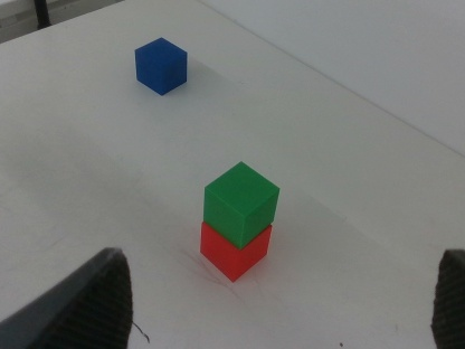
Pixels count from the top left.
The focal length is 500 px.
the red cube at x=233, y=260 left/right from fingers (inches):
left: 1.3
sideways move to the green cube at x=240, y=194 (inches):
left: 1.0
